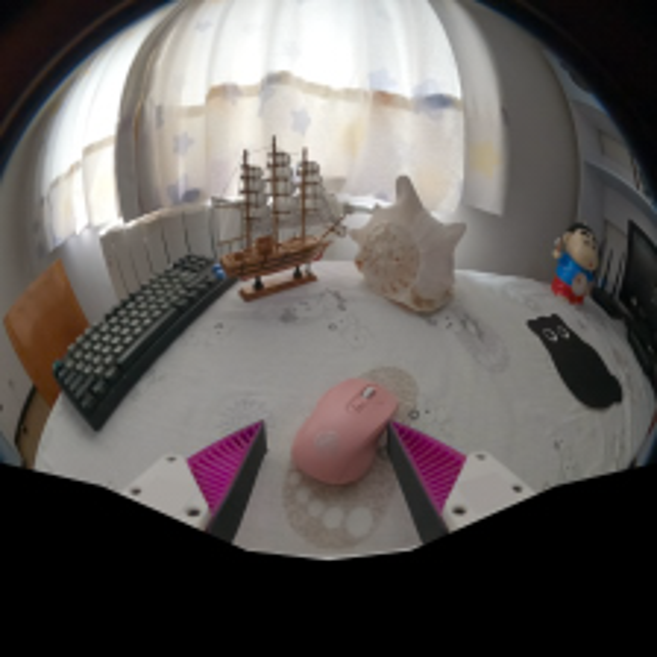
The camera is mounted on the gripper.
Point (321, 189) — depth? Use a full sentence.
The picture puts point (321, 189) at a depth of 35.5 centimeters.
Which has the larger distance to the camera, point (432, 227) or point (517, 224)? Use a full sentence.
Out of point (432, 227) and point (517, 224), the one further from the camera is point (517, 224).
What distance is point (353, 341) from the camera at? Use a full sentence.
From the lens, point (353, 341) is about 30.9 centimeters away.
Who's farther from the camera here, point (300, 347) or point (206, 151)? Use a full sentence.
Between point (300, 347) and point (206, 151), the one lying at greater depth is point (206, 151).
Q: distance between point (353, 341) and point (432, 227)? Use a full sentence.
Measured in 3D, the distance from point (353, 341) to point (432, 227) is 20.4 centimeters.
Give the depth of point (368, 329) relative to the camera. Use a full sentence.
Seen from the camera, point (368, 329) lies at a depth of 32.8 centimeters.
